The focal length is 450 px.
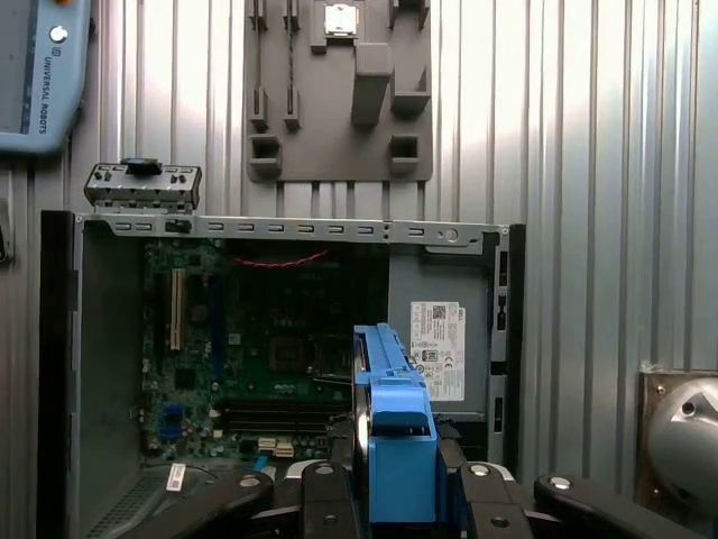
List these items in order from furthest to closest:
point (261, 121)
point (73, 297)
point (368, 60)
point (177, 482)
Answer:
1. point (261, 121)
2. point (177, 482)
3. point (368, 60)
4. point (73, 297)

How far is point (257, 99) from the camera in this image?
46.6 centimetres

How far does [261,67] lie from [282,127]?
69 mm

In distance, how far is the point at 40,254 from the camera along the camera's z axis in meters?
0.32

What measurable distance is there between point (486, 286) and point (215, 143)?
0.34 metres

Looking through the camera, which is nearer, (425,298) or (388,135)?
(425,298)

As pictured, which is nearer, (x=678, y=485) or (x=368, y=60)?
(x=368, y=60)

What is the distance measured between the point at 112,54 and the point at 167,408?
15.62 inches

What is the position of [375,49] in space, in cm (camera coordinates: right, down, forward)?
(1.3, -18.1, 35.5)

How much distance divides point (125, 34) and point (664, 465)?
767 millimetres

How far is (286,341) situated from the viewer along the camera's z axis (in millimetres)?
482

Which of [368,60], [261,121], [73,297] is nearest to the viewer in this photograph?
[73,297]

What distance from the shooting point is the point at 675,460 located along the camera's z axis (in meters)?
0.47

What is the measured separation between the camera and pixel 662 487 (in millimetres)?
504

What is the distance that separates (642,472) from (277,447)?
1.372ft

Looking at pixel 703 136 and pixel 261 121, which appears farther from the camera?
pixel 703 136

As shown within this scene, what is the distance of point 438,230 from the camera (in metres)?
0.33

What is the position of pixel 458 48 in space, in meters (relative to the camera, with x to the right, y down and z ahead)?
(0.113, -0.258, 0.503)

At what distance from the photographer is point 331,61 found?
0.49 metres

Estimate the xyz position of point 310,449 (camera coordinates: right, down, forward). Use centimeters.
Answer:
(-5.3, 18.9, 48.0)

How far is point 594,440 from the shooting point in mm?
509

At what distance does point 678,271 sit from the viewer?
1.670 feet

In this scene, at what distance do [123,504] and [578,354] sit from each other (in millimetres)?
501
